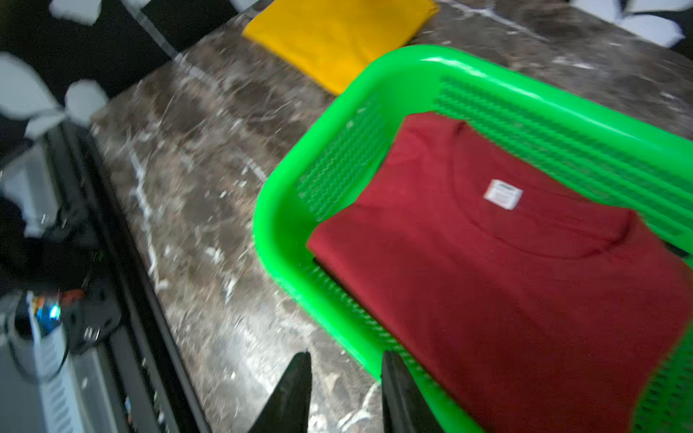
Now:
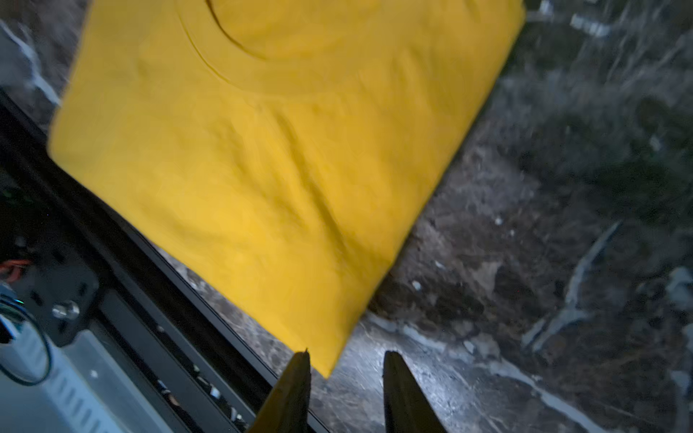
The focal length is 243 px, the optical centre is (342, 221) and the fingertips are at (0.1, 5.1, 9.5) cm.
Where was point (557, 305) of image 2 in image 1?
[358, 407]
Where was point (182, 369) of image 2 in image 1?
[145, 394]
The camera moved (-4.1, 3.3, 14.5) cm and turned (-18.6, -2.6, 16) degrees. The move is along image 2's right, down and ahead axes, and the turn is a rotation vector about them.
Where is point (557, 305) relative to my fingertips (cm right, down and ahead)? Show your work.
Match in image 1: (358, 407)
Lens distortion: small
Corrected for the turn = (358, 407) rotated by (18.6, 2.6, -16) degrees = (399, 295)
Shift in x = 399 − 557 = -158 px
Pixels from centre = 399 − 342 = 57 px
Depth = (focal length × move right − pixels from centre × move ahead) / shift = (243 × (-4.1) − 57 × 14.5) / (-158) = (-996.3 − 826.5) / (-158) = -1822.8 / (-158) = 11.5 cm
Right of the camera ≈ 10.2 cm
Down from the camera ≈ 3.7 cm
Offset = (right, down, depth) − fingertips = (10.2, 3.7, 11.5) − (0.1, 5.1, 9.5) = (10.1, -1.4, 2.0) cm
Between the fingers? no
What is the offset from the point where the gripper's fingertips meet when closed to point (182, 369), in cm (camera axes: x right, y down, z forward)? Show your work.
Match in image 1: (145, 394)
Lens distortion: small, but non-square pixels can throw off triangulation
Depth by eye ≈ 16.5 cm
Right of the camera ≈ -10.9 cm
Down from the camera ≈ 9.4 cm
Offset = (right, down, depth) − fingertips = (-10.9, 9.4, 16.5) − (0.1, 5.1, 9.5) = (-11.0, 4.3, 7.0) cm
Between the fingers? no
